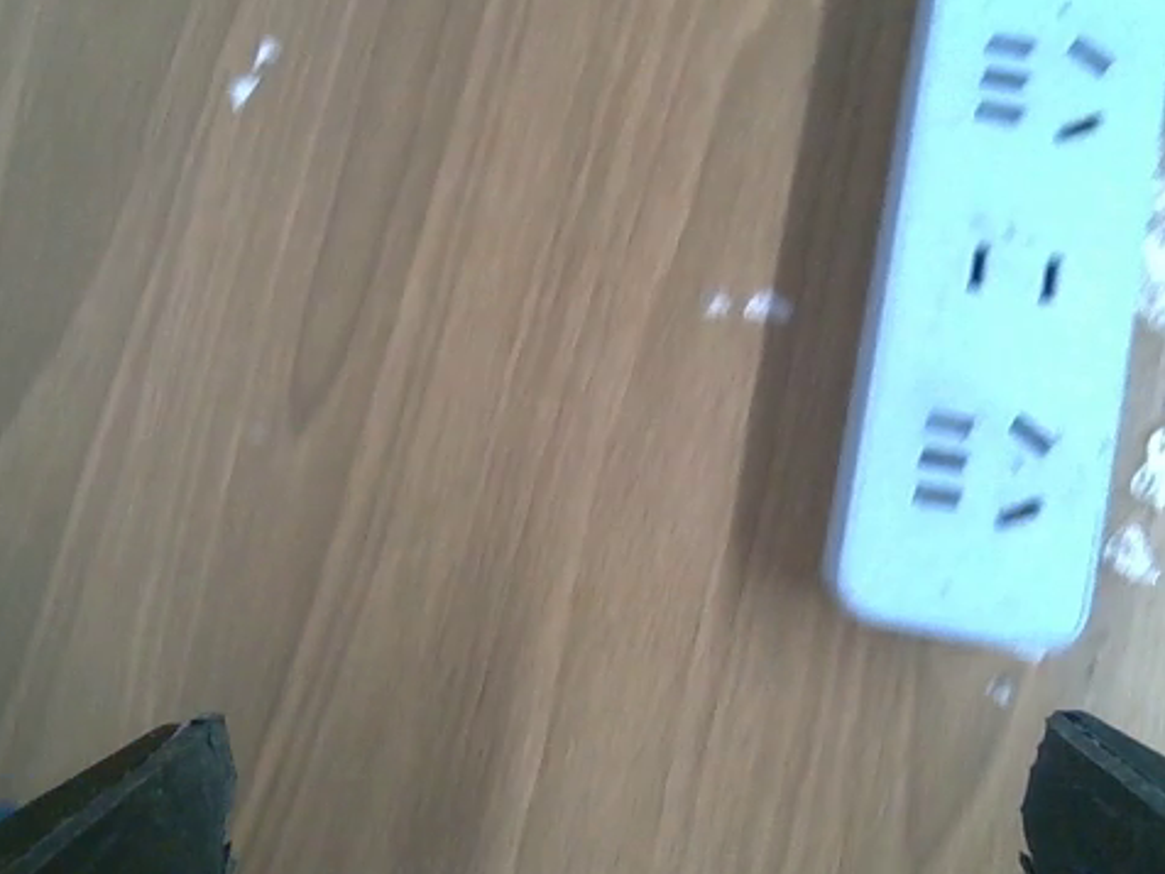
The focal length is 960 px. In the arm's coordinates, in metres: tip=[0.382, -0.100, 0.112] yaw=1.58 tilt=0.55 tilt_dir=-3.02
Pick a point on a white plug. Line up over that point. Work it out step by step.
White plug: at (1009, 255)
Going straight down, the gripper lands at: (661, 654)
Offset right in the picture ≈ 0.064 m
Offset up in the picture ≈ 0.071 m
Picture right, in the arm's axes = (cos(yaw), sin(yaw)) = (cos(1.58), sin(1.58)) = (-0.009, 1.000)
Picture up, in the arm's axes = (-sin(yaw), cos(yaw)) = (-1.000, -0.009)
Move = offset right × picture right + offset up × picture up = 0.064 × (-0.009, 1.000) + 0.071 × (-1.000, -0.009) = (-0.072, 0.063) m
Goal = tip + move = (0.382, -0.100) + (-0.072, 0.063) = (0.310, -0.037) m
Distance to move = √((-0.072)² + 0.063²) = 0.096 m
Lined up to begin with (within 0.02 m)? 0.096 ≥ 0.02, so no
